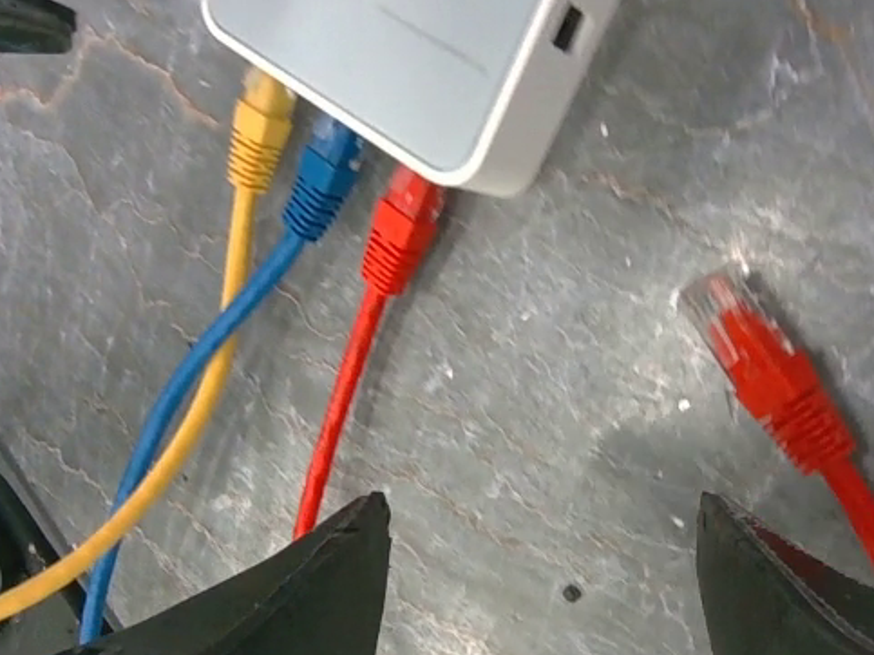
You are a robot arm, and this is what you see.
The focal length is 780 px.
1. Is it wrong to say that the red plug at (399, 234) sits right of the yellow plug at (259, 129) from the camera's point of view?
A: yes B: no
B
2. From the camera's perspective, is 'to the right of the red plug at (399, 234)' a wrong description of where the yellow plug at (259, 129) is?
A: no B: yes
B
